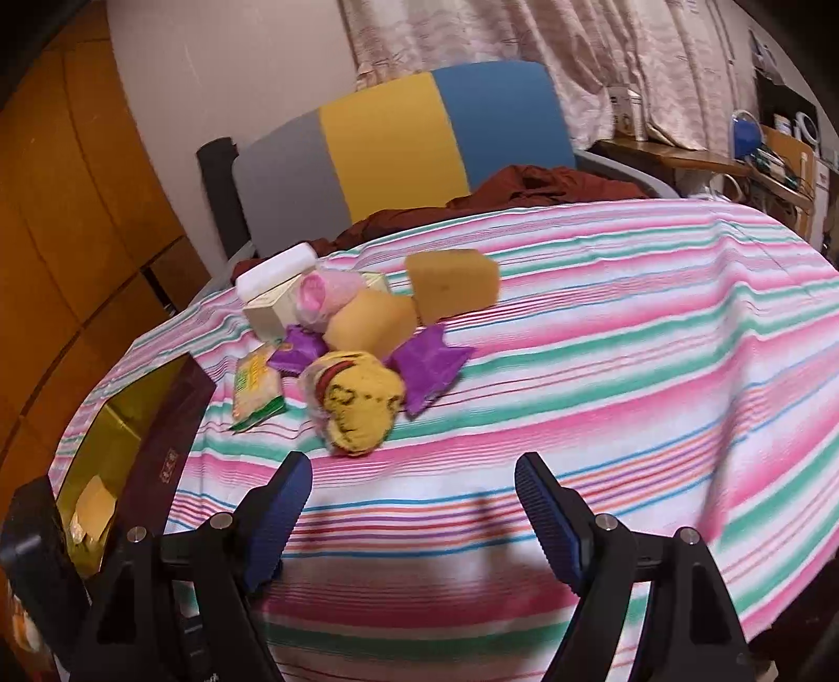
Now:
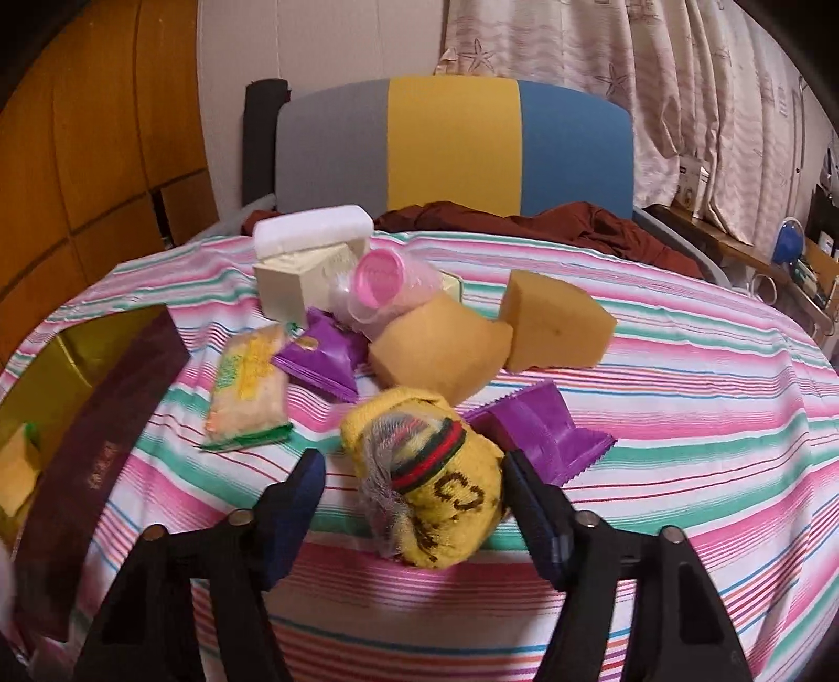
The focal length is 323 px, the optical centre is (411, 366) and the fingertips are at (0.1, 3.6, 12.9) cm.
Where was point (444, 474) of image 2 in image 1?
[330, 387]
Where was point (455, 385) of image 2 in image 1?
[377, 345]
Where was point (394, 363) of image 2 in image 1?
[337, 343]
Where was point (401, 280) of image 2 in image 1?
[324, 290]
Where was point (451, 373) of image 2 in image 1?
[371, 338]
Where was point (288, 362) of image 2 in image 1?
[277, 363]
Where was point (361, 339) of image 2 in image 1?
[320, 335]
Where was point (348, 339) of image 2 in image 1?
[312, 337]
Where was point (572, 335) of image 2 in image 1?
[458, 286]
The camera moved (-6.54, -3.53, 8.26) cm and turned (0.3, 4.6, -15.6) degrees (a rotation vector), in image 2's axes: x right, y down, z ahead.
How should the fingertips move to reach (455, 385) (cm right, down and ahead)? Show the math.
Same point in image 1: (377, 345)
Lens distortion: small
Corrected for the turn = (377, 345) rotated by (-0.3, -4.6, 15.6) degrees = (358, 334)
Shift in x = 358 - 455 = -97 px
Pixels from centre = 358 - 411 = -53 px
Depth = (focal length · move right - pixels from centre · move ahead) / shift = (323 · (-6.54) - (-53) · 8.26) / (-97) = (-2112.42 - (-437.78)) / (-97) = -1674.64 / (-97) = 17.3 cm
Right of the camera = (x - centre x) · depth / focal length = (455 - 411) · 17.3 / 323 = 2.4 cm
Down from the camera = (y - centre y) · depth / focal length = (385 - 366) · 17.3 / 323 = 1.0 cm
Offset = (right, down, depth) - fingertips = (2.4, 1.0, 17.3) - (0.1, 3.6, 12.9) = (2.3, -2.6, 4.4) cm
Would the fingertips close on that exact spot? no
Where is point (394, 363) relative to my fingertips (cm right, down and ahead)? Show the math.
Same point in image 1: (337, 343)
Lens distortion: small
Corrected for the turn = (337, 343) rotated by (-0.3, -4.6, 15.6) degrees = (318, 321)
Shift in x = 318 - 394 = -76 px
Pixels from centre = 318 - 411 = -93 px
Depth = (focal length · move right - pixels from centre · move ahead) / shift = (323 · (-6.54) - (-93) · 8.26) / (-76) = (-2112.42 - (-768.18)) / (-76) = -1344.24 / (-76) = 17.7 cm
Right of the camera = (x - centre x) · depth / focal length = (394 - 411) · 17.7 / 323 = -0.9 cm
Down from the camera = (y - centre y) · depth / focal length = (363 - 366) · 17.7 / 323 = -0.2 cm
Offset = (right, down, depth) - fingertips = (-0.9, -0.2, 17.7) - (0.1, 3.6, 12.9) = (-1.0, -3.8, 4.8) cm
Would the fingertips close on that exact spot? no
